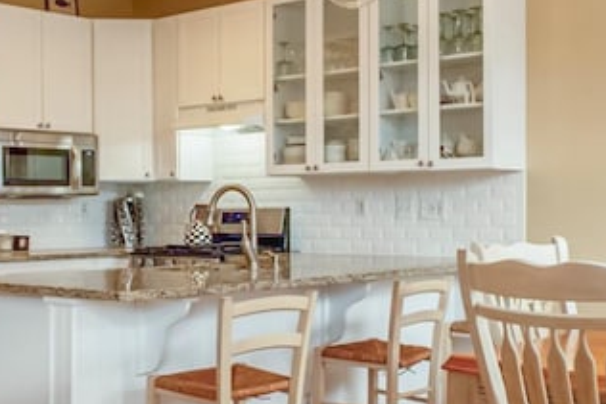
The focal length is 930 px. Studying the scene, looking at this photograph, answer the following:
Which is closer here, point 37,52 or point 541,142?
point 541,142

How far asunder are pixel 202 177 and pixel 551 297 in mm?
4348

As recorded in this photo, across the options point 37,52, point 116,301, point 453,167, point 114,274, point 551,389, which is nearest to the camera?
point 551,389

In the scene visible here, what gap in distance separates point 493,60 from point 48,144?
2762 millimetres

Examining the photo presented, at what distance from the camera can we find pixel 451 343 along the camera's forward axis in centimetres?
456

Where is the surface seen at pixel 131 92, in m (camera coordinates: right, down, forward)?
(-1.12, -0.71, 6.11)

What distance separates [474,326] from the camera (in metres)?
2.22

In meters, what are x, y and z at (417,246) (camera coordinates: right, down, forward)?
(0.63, 0.24, 5.14)

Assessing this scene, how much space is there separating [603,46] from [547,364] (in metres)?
2.76

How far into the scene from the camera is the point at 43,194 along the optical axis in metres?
5.69

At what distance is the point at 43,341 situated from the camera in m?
3.02

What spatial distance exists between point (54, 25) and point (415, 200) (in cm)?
252

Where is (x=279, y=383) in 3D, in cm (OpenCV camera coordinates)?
(-8, 59, 300)

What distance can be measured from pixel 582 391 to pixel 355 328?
2127 mm

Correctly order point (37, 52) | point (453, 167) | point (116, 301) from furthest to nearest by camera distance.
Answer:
point (37, 52) → point (453, 167) → point (116, 301)

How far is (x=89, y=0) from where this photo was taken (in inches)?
253

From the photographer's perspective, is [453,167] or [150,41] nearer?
[453,167]

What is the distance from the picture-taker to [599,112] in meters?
4.50

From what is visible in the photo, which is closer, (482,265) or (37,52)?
(482,265)

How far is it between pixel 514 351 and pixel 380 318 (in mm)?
2090

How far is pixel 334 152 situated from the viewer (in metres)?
5.17

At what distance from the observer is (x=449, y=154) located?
4.73m

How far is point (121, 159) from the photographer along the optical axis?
6.09m
